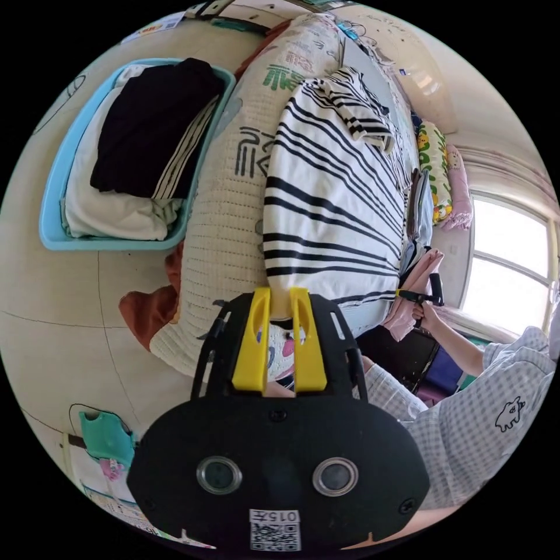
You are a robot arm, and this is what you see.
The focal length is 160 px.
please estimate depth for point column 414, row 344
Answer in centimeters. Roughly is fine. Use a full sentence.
Measured from the camera, point column 414, row 344 is 102cm away.

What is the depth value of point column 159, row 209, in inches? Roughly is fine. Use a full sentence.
Point column 159, row 209 has a depth from the camera of 12in.

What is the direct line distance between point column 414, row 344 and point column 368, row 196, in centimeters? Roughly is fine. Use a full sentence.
The straight-line distance between point column 414, row 344 and point column 368, row 196 is 133cm.

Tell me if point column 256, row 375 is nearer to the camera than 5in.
yes

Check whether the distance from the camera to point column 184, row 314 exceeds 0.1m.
yes

